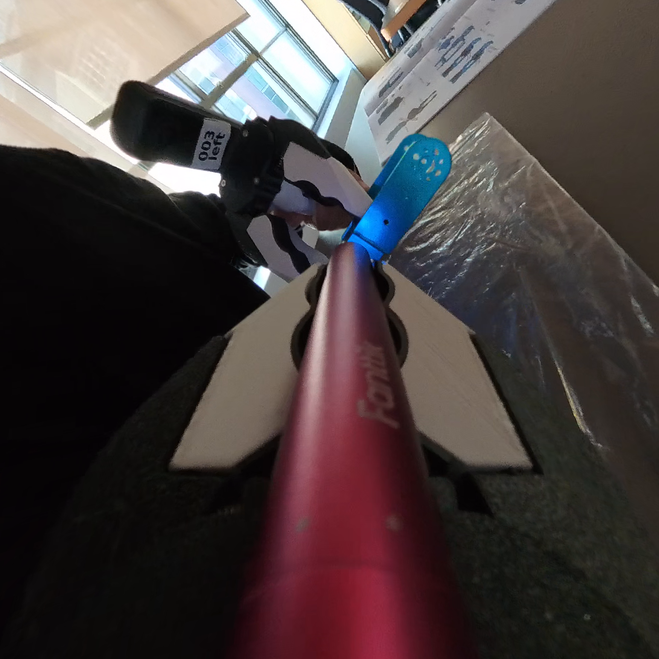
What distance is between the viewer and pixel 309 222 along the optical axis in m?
0.30

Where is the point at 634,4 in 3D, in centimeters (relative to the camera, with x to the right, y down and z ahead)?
(19.9, -21.2, 19.2)

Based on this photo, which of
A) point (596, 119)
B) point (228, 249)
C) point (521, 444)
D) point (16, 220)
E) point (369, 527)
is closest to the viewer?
point (369, 527)

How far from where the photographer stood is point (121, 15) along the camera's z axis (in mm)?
2019

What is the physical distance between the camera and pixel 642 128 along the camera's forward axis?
14.9 cm

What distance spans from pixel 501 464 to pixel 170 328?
0.32 m

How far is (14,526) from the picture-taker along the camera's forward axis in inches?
8.65

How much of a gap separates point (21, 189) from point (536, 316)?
1.275 ft

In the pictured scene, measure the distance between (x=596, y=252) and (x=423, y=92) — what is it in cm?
37.4

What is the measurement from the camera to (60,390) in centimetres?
26.0

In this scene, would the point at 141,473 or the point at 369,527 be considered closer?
the point at 369,527

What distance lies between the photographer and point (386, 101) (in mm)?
483

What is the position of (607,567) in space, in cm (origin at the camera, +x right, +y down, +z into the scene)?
(4.1, 3.4, 5.0)

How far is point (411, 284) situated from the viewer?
0.11 meters

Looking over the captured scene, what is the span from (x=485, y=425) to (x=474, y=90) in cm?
36.1

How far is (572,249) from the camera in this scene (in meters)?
0.15

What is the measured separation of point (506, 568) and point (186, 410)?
63mm

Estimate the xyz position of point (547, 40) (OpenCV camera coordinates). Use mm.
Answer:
(179, -237, 249)

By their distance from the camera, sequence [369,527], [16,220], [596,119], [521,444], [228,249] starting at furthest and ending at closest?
[228,249], [16,220], [596,119], [521,444], [369,527]

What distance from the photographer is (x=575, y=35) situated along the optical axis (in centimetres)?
22.5

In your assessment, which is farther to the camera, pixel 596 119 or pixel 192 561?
pixel 596 119

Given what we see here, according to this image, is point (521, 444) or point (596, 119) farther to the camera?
point (596, 119)

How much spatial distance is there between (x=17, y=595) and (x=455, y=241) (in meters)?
0.32
